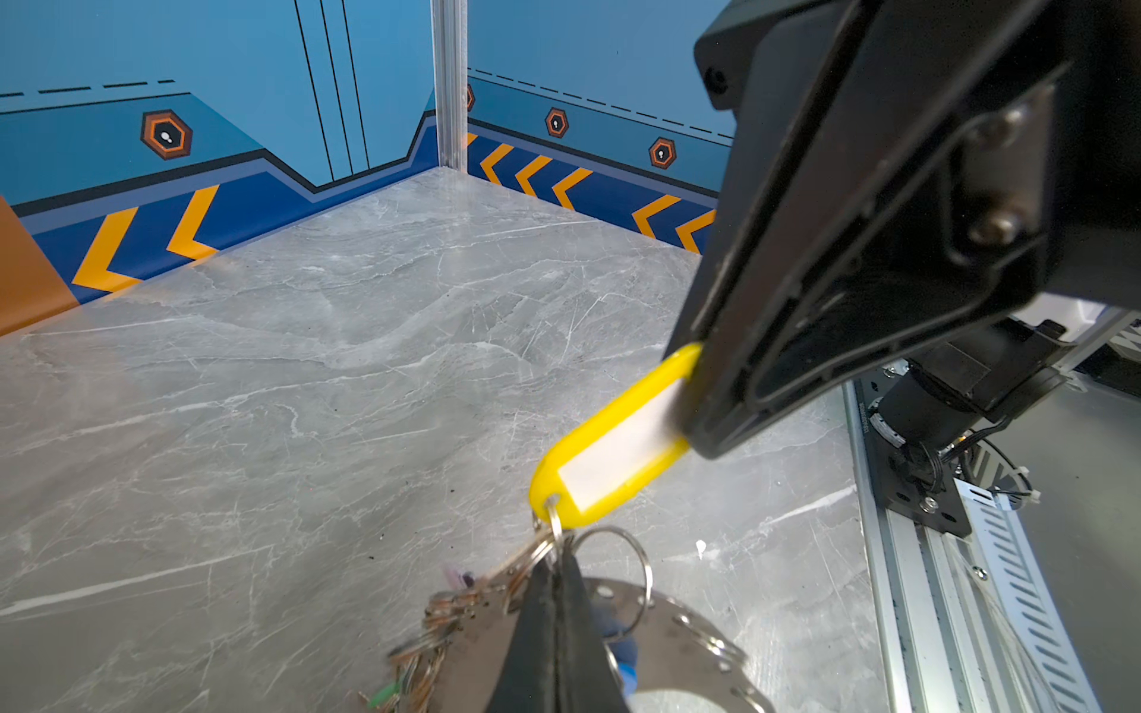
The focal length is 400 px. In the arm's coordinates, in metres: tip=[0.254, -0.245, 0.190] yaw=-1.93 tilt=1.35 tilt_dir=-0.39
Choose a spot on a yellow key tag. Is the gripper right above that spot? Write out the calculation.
Yellow key tag: at (611, 456)
Going straight down, the gripper lands at: (552, 579)
Offset right in the image: about 0.006 m
Offset up in the image: about 0.007 m
Image right, in the arm's axes = (cos(yaw), sin(yaw)) = (cos(-1.93), sin(-1.93)) = (-0.352, -0.936)
Image up, in the arm's axes = (-sin(yaw), cos(yaw)) = (0.936, -0.352)
Move = offset right * image right + offset up * image up = 0.006 * (-0.352, -0.936) + 0.007 * (0.936, -0.352) = (0.004, -0.008) m
New position = tip + move = (0.254, -0.245) + (0.004, -0.008) = (0.258, -0.253) m
Length of the move = sqrt(0.004^2 + (-0.008)^2) = 0.009 m
Lined up (within 0.02 m)? 0.009 < 0.02, so yes
